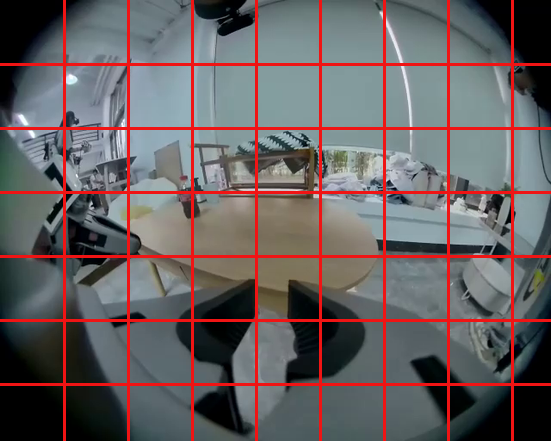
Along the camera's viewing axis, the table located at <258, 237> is 31.4 centimetres out.
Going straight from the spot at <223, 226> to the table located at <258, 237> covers 13.3 centimetres.
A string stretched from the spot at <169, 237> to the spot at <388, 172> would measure 132.4 centimetres.
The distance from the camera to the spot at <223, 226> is 37.8 centimetres.
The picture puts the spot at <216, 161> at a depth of 69.4 centimetres.
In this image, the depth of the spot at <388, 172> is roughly 76.6 centimetres.
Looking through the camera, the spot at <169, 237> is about 32.8 centimetres away.
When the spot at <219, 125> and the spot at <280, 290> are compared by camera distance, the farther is the spot at <219, 125>.
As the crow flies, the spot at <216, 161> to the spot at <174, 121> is 106.4 centimetres.
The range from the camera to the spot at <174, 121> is 99.6 centimetres.
